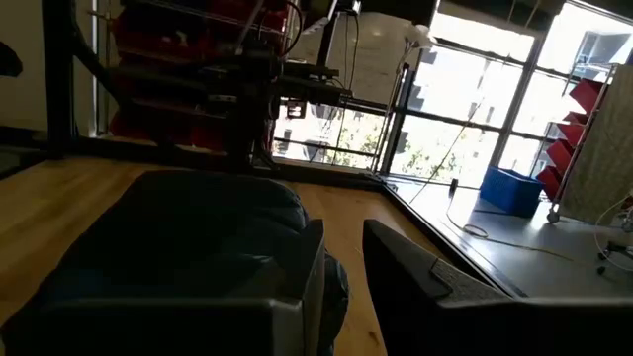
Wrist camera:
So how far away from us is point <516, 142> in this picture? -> 12 feet
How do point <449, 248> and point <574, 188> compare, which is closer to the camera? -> Point <449, 248>
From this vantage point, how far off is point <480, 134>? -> 12 feet
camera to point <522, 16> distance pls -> 11 feet
